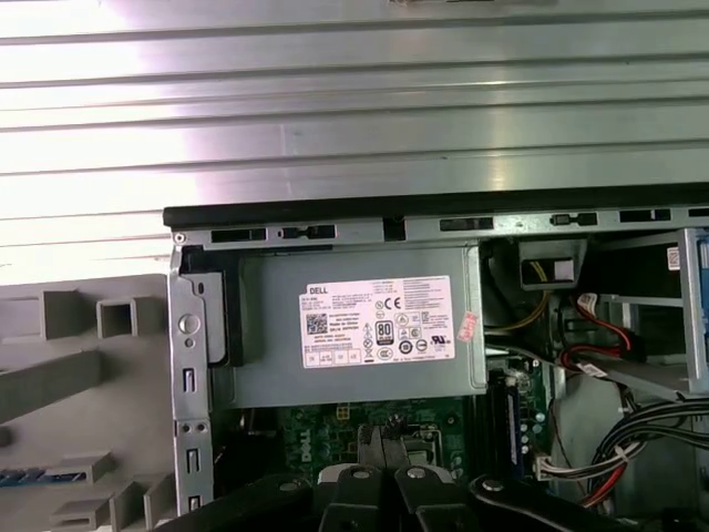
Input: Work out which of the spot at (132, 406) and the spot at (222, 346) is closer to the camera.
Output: the spot at (222, 346)
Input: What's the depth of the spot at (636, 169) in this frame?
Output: roughly 0.388 meters
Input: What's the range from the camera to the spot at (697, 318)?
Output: roughly 0.224 meters
